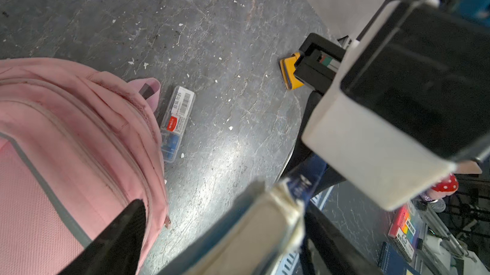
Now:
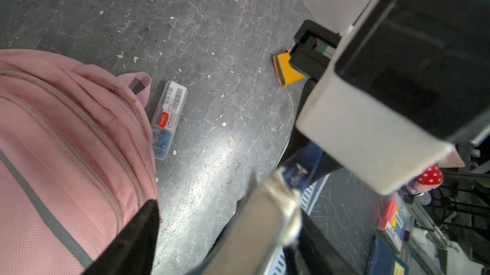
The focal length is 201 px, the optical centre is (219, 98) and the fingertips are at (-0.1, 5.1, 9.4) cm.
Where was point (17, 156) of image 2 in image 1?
[38, 159]
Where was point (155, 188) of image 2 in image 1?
[163, 190]
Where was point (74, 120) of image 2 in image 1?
[89, 125]
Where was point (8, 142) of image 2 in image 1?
[30, 146]
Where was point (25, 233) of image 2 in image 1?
[45, 230]
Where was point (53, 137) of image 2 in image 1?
[69, 141]
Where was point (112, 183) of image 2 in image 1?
[124, 184]
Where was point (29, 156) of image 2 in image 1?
[48, 158]
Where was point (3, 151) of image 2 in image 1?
[26, 154]
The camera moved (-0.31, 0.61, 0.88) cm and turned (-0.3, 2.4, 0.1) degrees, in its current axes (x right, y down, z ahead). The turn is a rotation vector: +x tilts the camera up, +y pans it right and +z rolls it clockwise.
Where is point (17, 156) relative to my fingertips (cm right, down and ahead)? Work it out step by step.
Same point in image 1: (38, 159)
Lens distortion: small
Without the rotation = (38, 159) rotated by (0.3, -2.4, -0.1) degrees = (23, 161)
Disparity in x = 23 - 17 = 6 px, too small to triangulate
Depth by eye: about 20.7 cm
Right of the camera: about -20.8 cm
Down from the camera: about 5.7 cm
From the fingertips = (right, down, depth) - fingertips = (-20.8, 5.7, 20.7) - (-0.1, 5.1, 9.4) = (-20.7, 0.6, 11.3) cm
Between the fingers? no
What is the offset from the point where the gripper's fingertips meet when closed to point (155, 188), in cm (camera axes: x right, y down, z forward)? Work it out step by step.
Same point in image 1: (163, 190)
Lens distortion: small
Without the rotation = (163, 190) rotated by (0.3, -2.4, -0.1) degrees = (154, 190)
Disparity in y = 190 - 188 = 2 px, too small to triangulate
Depth by eye: about 26.6 cm
Right of the camera: about -8.6 cm
Down from the camera: about 11.2 cm
From the fingertips = (right, down, depth) - fingertips = (-8.6, 11.2, 26.6) - (-0.1, 5.1, 9.4) = (-8.5, 6.1, 17.2) cm
Between the fingers? no
